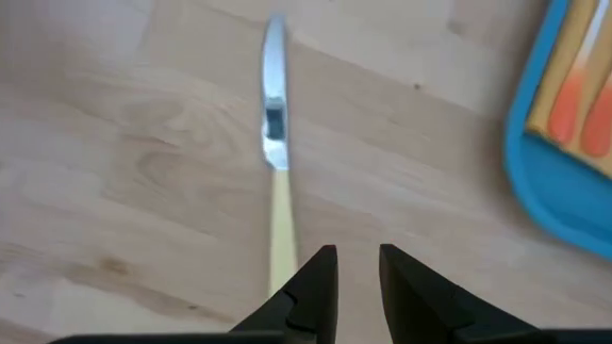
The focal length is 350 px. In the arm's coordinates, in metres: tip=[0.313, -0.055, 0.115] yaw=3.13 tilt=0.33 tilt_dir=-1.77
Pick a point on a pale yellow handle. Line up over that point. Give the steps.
Pale yellow handle: at (283, 217)
Spot straight below the gripper: (326, 218)
Gap right in the image: about -0.029 m
Gap up in the image: about 0.001 m
Image right, in the arm's axes = (cos(yaw), sin(yaw)) = (cos(3.13), sin(3.13)) = (-1.000, 0.012)
Image up, in the arm's axes = (-sin(yaw), cos(yaw)) = (-0.012, -1.000)
Move = gap right * image right + gap up * image up = -0.029 * (-1.000, 0.012) + 0.001 * (-0.012, -1.000) = (0.029, -0.001) m
Target = tip + move = (0.313, -0.055) + (0.029, -0.001) = (0.342, -0.056) m
Length of the move = sqrt(0.029^2 + (-0.001)^2) = 0.029 m
Lined up already (within 0.02 m)? 0.029 >= 0.02, so no
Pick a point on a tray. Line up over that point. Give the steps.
Tray: at (560, 208)
Spot straight below the gripper: (326, 218)
Gap right in the image: about 0.169 m
Gap up in the image: about 0.007 m
Image right, in the arm's axes = (cos(yaw), sin(yaw)) = (cos(3.13), sin(3.13)) = (-1.000, 0.012)
Image up, in the arm's axes = (-sin(yaw), cos(yaw)) = (-0.012, -1.000)
Move = gap right * image right + gap up * image up = 0.169 * (-1.000, 0.012) + 0.007 * (-0.012, -1.000) = (-0.169, -0.005) m
Target = tip + move = (0.313, -0.055) + (-0.169, -0.005) = (0.144, -0.060) m
Length of the move = sqrt((-0.169)^2 + (-0.005)^2) = 0.169 m
Lined up already (within 0.02 m)? 0.169 >= 0.02, so no
